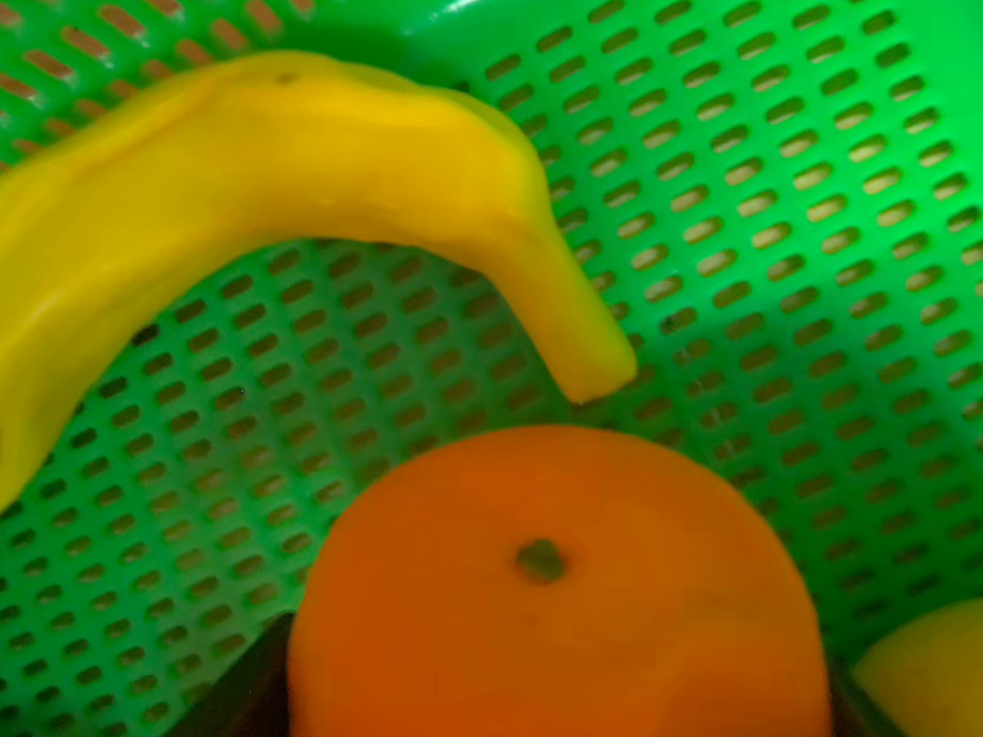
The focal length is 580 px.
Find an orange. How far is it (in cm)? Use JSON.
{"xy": [550, 513], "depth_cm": 7.7}
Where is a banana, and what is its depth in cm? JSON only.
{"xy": [189, 216], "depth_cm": 9.2}
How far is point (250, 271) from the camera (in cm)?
12.1
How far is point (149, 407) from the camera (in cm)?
12.5
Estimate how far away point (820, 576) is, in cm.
11.6
